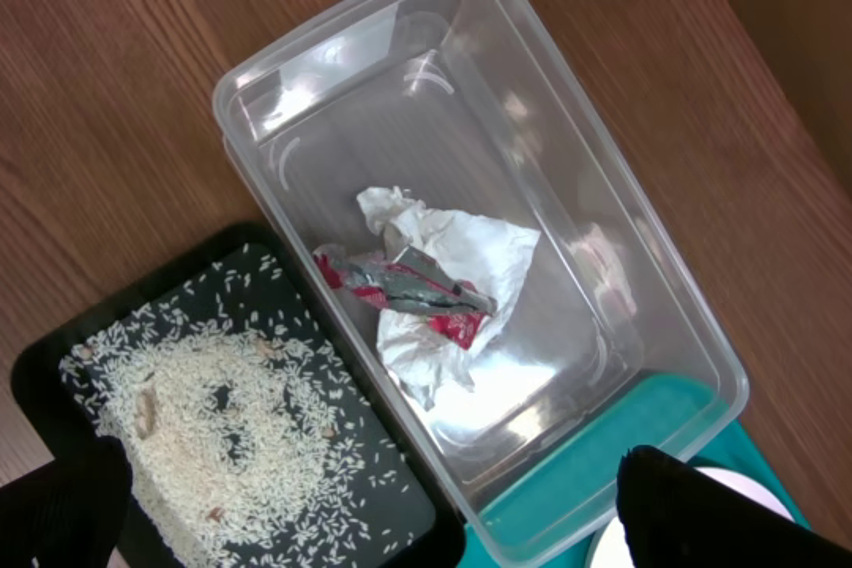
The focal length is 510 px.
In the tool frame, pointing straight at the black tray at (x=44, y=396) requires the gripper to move down.
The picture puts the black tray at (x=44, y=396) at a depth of 339 mm.
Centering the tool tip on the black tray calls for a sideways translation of 221 mm left.
